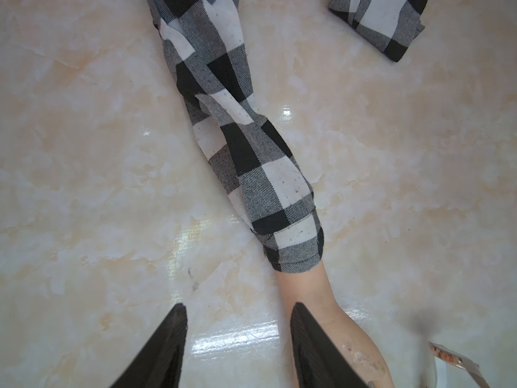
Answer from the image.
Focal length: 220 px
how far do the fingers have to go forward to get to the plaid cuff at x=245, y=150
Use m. 0.100
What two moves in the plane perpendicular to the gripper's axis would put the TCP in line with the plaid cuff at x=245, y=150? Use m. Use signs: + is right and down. (0.003, -0.039)
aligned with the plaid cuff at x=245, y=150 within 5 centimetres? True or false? True
